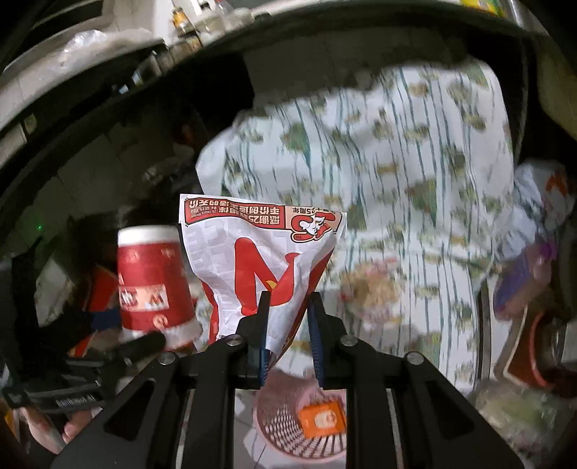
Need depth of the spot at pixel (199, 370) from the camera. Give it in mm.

roughly 61 millimetres

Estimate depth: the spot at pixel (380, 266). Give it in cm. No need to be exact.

roughly 41 centimetres

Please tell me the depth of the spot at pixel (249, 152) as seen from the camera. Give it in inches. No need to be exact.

roughly 18 inches

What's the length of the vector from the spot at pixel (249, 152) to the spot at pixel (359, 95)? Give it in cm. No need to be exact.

roughly 27 centimetres

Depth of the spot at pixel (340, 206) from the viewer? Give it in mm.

roughly 462 millimetres

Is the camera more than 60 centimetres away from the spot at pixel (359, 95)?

no

